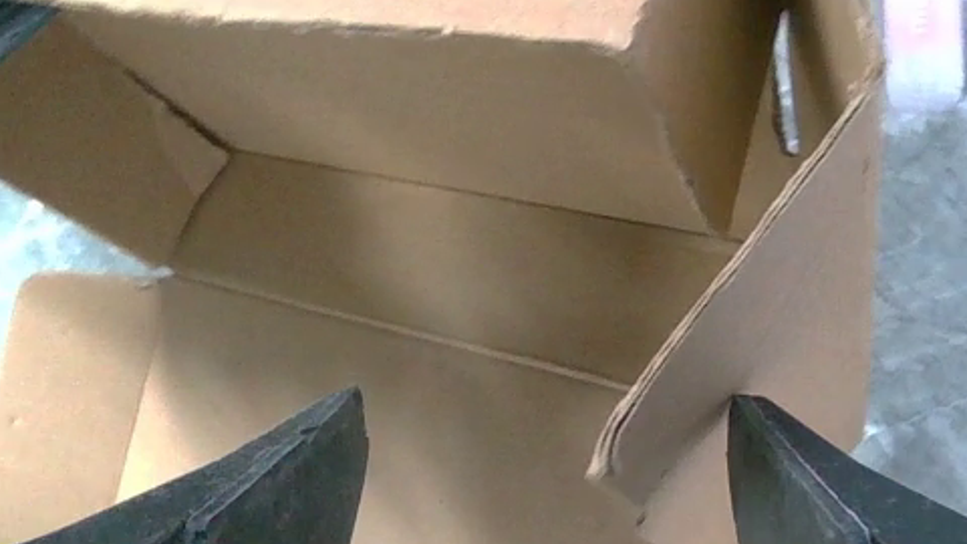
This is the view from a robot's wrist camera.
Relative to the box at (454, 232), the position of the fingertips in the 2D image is lower.
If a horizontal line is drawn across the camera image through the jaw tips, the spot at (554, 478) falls below it.
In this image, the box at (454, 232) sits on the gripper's left.
